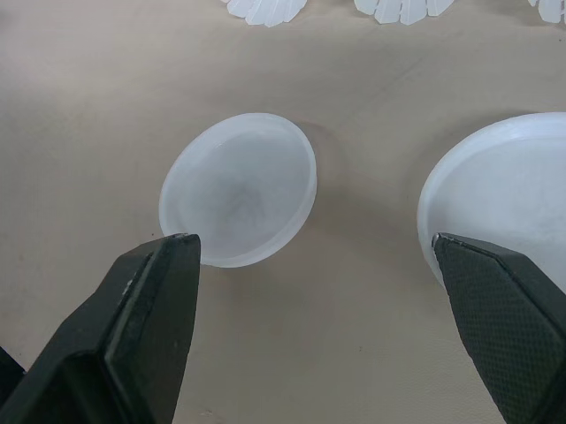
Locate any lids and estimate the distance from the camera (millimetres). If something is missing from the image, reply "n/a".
(240, 187), 133 millimeters
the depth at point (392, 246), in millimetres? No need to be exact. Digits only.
106
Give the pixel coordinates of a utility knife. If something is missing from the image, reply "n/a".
n/a
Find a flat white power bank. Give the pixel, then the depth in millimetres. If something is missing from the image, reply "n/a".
n/a
